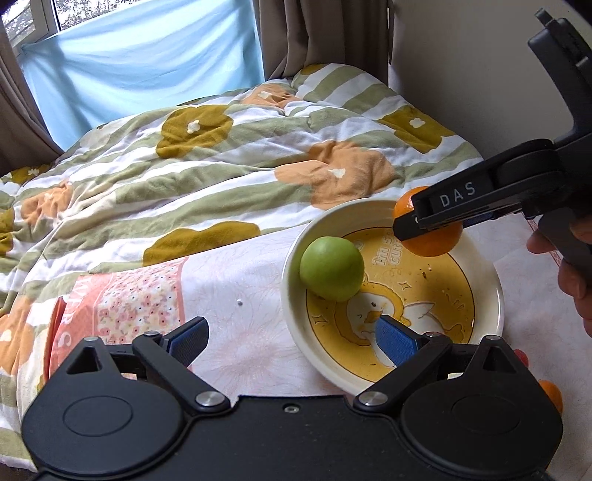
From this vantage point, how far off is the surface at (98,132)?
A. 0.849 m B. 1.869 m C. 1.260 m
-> A
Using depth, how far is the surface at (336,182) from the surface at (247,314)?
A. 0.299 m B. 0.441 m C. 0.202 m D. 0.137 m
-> B
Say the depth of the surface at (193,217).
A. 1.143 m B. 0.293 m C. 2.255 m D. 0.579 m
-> D
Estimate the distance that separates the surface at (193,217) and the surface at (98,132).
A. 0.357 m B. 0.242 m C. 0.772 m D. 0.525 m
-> C
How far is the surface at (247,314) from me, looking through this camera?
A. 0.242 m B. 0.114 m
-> A
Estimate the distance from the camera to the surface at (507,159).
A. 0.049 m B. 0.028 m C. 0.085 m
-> C
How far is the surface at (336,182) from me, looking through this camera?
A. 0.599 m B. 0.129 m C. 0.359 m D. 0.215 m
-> A
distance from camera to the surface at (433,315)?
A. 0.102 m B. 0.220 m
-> B
